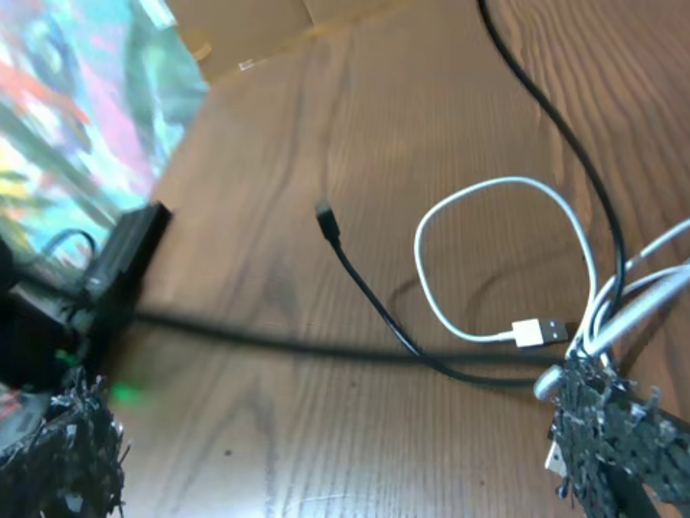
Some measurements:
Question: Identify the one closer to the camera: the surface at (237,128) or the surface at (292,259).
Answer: the surface at (292,259)

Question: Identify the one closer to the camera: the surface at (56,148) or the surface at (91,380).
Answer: the surface at (91,380)

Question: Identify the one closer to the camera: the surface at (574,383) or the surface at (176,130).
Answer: the surface at (574,383)

